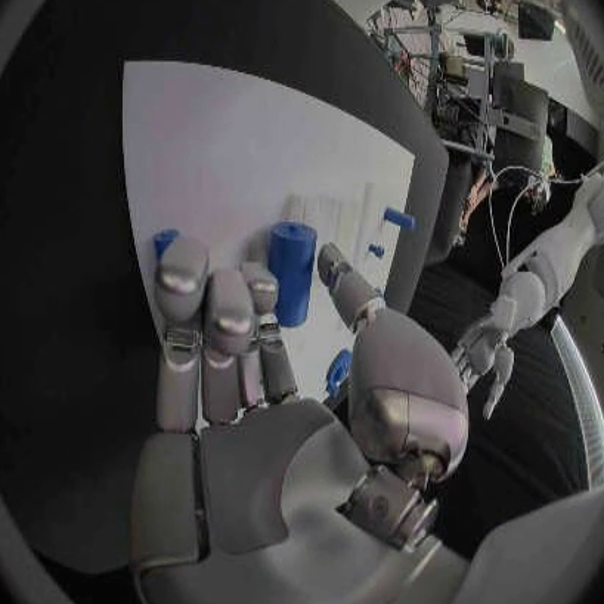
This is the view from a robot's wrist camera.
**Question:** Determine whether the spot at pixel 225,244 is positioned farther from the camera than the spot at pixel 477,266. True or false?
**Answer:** false

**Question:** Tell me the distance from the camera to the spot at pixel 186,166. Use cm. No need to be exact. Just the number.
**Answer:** 9

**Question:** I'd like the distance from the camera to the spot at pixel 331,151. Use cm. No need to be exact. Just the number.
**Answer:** 15

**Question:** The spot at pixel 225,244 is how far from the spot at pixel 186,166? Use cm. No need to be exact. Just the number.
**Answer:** 5

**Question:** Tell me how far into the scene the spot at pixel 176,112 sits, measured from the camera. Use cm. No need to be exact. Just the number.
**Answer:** 7

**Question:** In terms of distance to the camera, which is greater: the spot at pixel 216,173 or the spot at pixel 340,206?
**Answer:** spot at pixel 340,206

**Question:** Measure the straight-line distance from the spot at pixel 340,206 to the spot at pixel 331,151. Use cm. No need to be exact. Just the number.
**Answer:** 5

